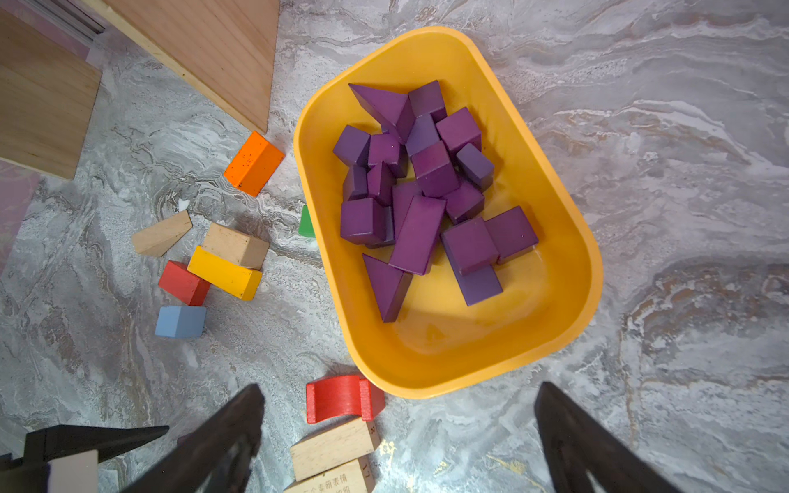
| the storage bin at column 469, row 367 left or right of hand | right |
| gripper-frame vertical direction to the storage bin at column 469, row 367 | down |
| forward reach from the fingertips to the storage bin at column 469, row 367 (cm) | 5.9 |
